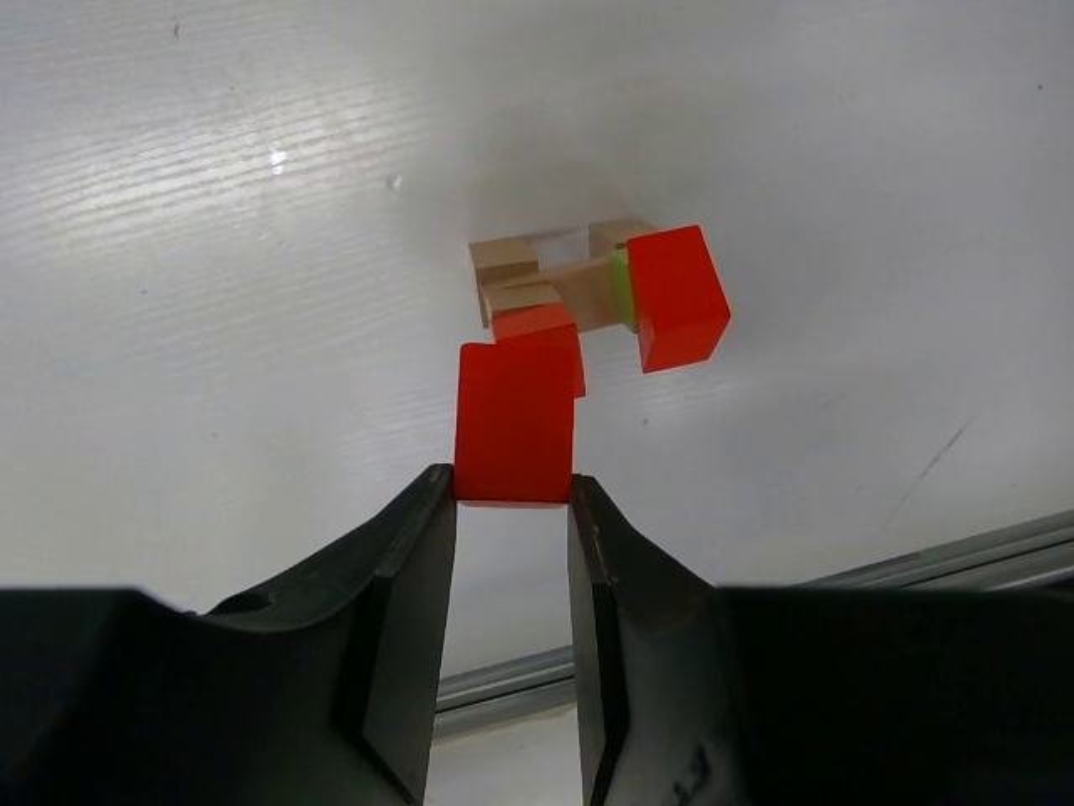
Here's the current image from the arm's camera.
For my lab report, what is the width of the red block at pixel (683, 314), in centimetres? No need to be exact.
I'd estimate 3cm.
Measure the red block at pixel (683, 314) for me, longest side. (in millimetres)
Somewhere around 46mm.
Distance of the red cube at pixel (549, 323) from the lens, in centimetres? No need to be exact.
I'd say 20cm.
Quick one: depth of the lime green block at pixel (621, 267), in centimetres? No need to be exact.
I'd estimate 22cm.
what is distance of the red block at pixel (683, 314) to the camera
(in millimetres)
Its depth is about 205mm.
